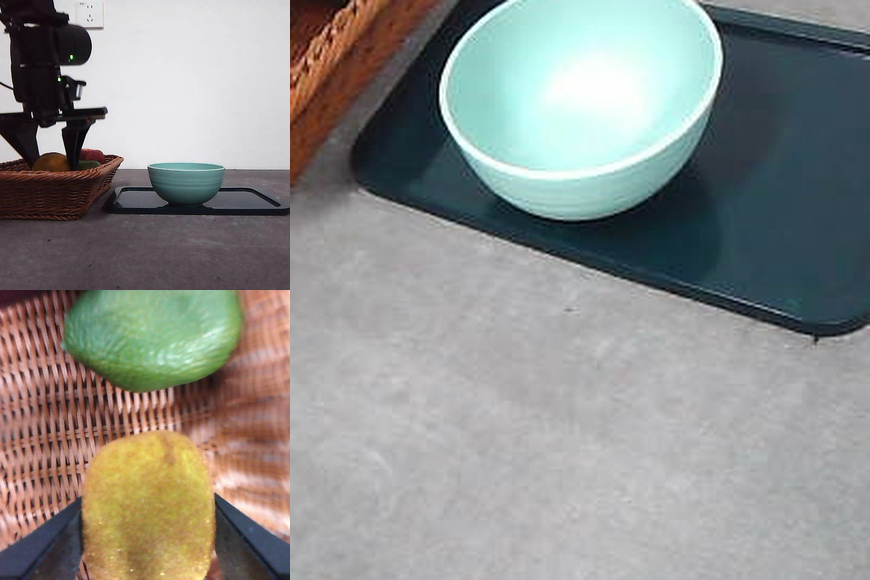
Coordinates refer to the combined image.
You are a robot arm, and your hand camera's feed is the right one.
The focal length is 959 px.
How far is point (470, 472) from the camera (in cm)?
40.0
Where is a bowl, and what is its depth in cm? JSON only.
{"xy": [580, 94], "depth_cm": 46.7}
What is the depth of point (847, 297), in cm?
39.4
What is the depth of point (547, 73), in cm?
46.2
